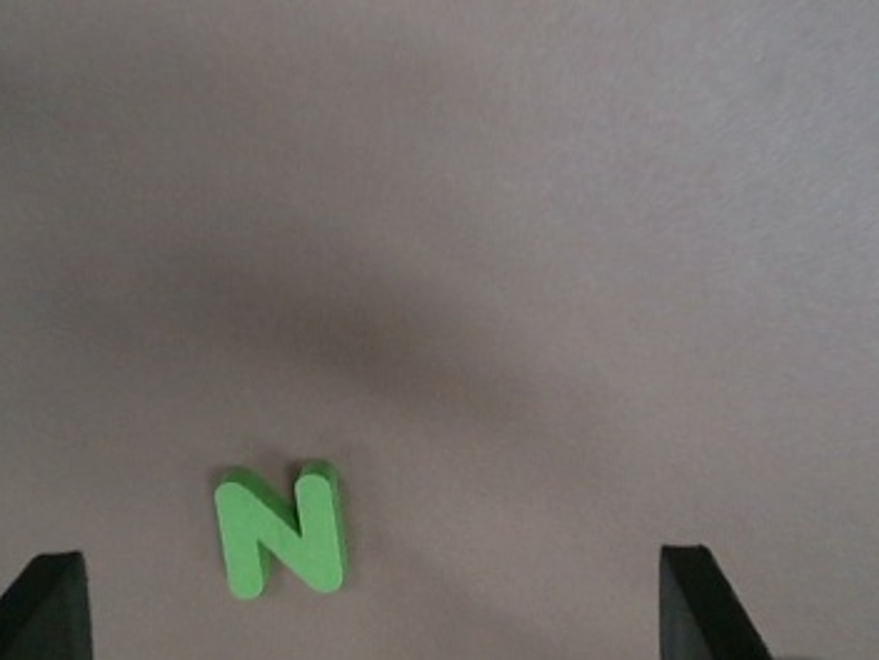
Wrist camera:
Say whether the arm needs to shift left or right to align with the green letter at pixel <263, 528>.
The answer is left.
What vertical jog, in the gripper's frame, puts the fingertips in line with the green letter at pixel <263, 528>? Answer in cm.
Shift 2.6 cm down.
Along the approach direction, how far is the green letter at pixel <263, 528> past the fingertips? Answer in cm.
7.2 cm in the pointing direction.
